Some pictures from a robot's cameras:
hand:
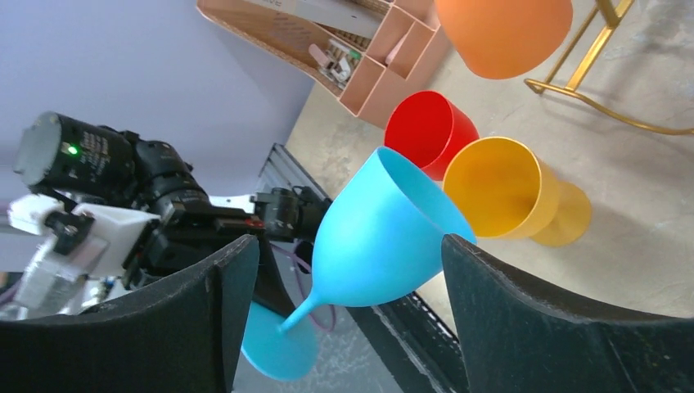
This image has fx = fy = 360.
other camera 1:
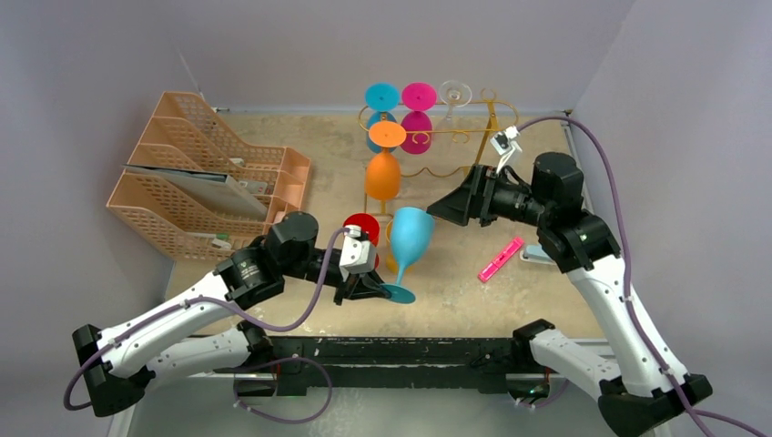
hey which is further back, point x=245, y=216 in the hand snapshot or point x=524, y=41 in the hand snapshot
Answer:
Point x=245, y=216 in the hand snapshot
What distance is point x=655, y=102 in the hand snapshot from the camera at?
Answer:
Approx. 345 mm
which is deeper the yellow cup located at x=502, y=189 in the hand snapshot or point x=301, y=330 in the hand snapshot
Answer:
The yellow cup located at x=502, y=189 in the hand snapshot
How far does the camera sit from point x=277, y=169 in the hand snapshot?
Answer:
Approx. 845 mm
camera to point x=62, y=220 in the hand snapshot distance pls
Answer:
Approx. 209 mm
